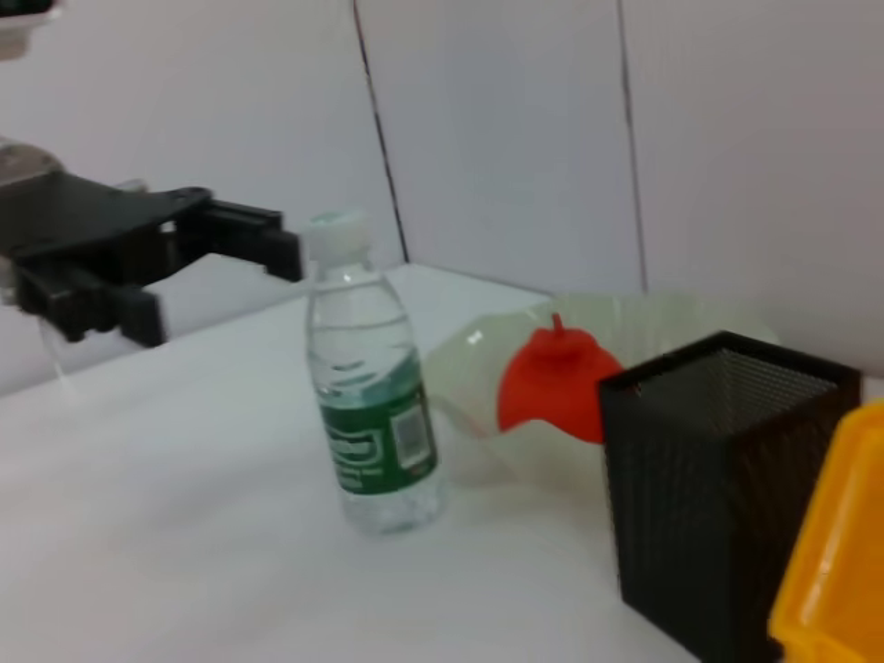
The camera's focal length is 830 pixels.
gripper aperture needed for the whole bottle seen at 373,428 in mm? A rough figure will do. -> 59
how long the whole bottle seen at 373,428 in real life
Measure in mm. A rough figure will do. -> 177
